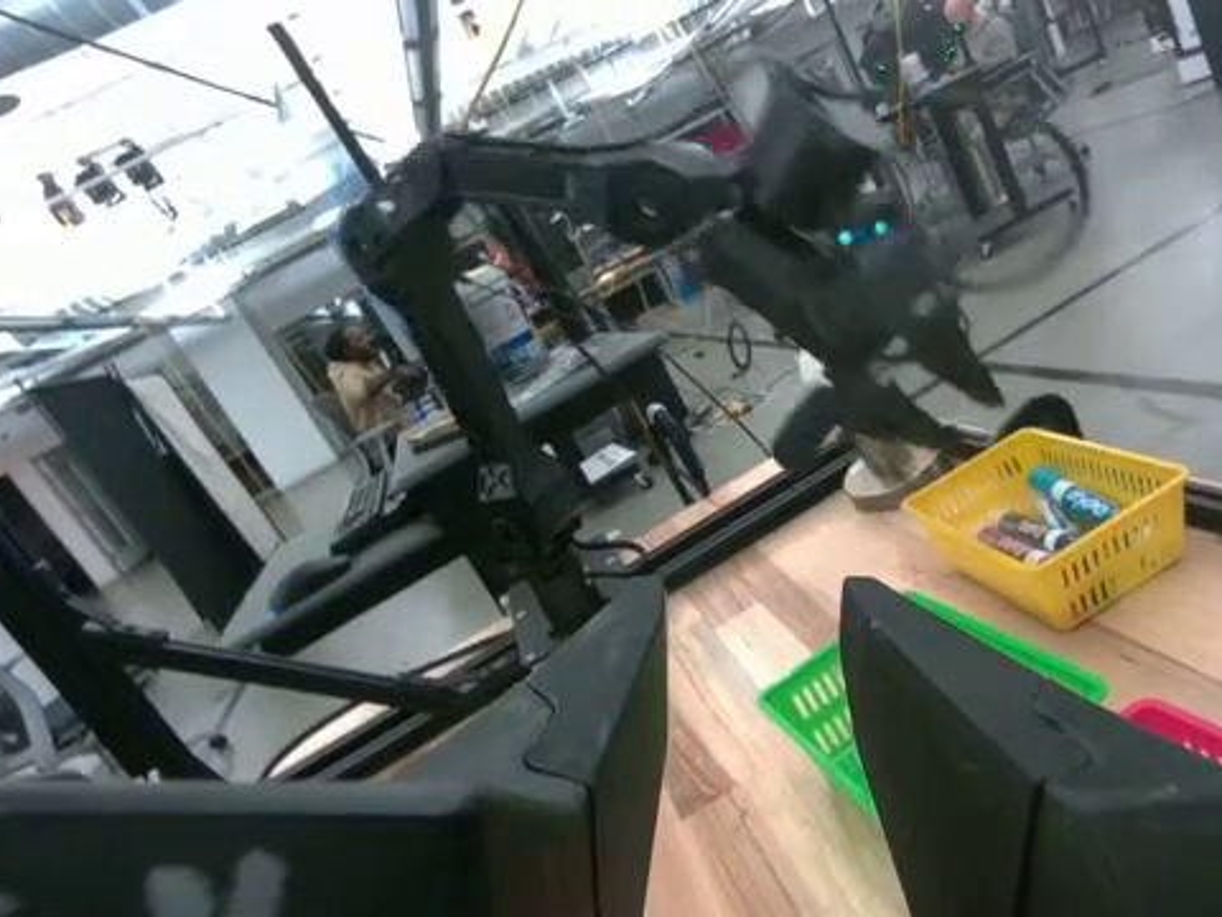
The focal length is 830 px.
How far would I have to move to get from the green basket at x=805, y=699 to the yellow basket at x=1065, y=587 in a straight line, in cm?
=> About 15.8 cm.
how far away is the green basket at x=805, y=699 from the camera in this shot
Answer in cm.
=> About 46.7 cm.
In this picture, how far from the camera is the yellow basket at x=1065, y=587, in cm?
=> About 45.7 cm.
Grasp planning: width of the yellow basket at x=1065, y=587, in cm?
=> About 12.3 cm.
